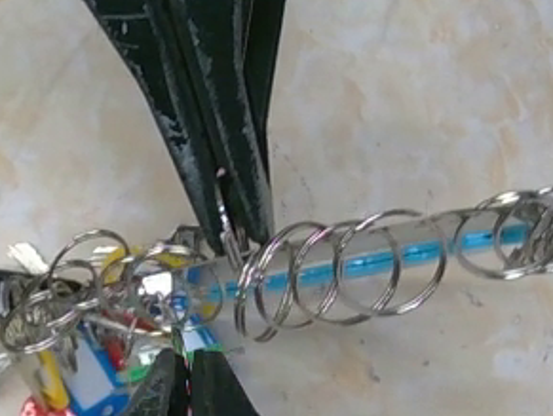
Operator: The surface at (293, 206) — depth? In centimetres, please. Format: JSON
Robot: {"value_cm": 31.2}
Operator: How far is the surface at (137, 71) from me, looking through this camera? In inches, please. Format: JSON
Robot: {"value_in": 5.5}
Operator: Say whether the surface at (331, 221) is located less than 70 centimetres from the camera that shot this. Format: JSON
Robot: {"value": true}
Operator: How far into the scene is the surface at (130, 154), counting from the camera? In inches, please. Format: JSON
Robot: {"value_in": 12.0}
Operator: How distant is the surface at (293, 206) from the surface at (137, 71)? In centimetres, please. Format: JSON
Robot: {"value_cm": 17.8}
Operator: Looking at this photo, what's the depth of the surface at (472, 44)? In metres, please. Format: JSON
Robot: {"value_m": 0.340}
